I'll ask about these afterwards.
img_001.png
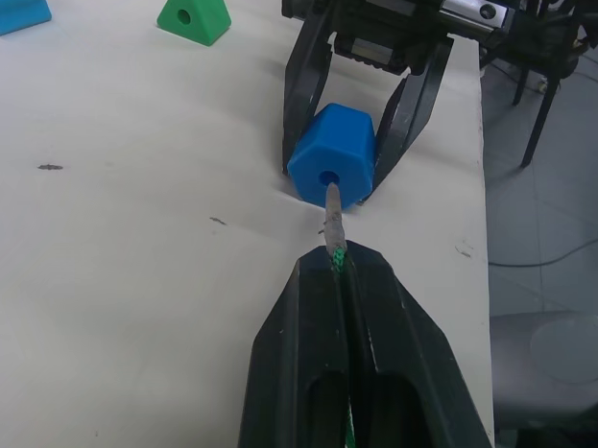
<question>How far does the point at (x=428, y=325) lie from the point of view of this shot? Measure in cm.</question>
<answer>6.7 centimeters</answer>
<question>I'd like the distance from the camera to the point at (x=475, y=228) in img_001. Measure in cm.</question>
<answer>16.0 centimeters</answer>
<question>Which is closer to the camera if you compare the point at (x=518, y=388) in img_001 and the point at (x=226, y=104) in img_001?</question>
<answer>The point at (x=226, y=104) in img_001</answer>
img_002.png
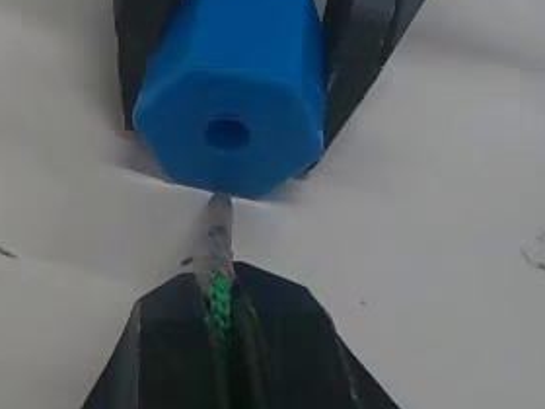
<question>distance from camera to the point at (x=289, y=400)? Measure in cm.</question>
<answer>6.8 centimeters</answer>
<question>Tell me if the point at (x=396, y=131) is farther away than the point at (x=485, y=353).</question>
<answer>Yes</answer>
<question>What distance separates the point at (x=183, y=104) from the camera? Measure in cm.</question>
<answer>12.3 centimeters</answer>
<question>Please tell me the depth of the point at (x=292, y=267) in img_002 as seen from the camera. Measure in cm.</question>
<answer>13.2 centimeters</answer>
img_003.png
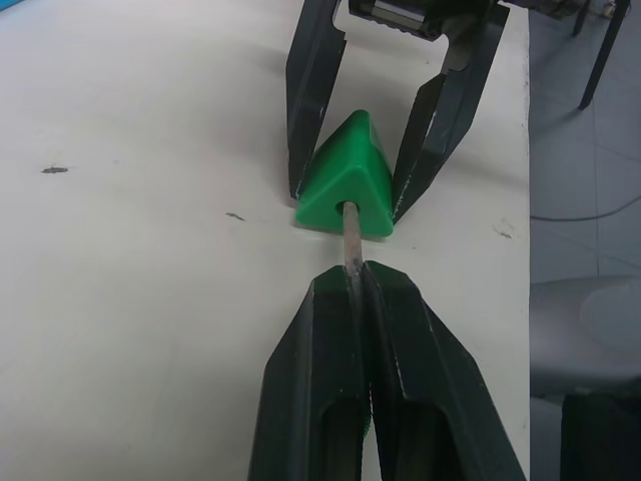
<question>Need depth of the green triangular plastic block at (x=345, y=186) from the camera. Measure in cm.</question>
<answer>12.0 centimeters</answer>
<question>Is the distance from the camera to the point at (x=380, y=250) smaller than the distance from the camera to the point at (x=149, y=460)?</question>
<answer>No</answer>
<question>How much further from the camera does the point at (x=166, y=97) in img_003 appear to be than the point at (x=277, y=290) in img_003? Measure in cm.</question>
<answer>3.7 centimeters</answer>
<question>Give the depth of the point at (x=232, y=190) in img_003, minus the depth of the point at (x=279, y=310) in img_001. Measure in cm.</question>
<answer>6.4 centimeters</answer>
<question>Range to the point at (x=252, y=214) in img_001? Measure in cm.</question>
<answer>14.0 centimeters</answer>
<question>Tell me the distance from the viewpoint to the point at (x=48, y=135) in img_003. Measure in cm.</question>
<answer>13.9 centimeters</answer>
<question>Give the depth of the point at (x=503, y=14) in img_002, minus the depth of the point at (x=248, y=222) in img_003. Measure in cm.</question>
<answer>6.1 centimeters</answer>
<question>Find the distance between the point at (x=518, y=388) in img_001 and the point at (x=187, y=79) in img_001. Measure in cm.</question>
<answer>31.5 centimeters</answer>
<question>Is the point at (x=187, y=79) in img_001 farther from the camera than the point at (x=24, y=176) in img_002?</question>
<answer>Yes</answer>
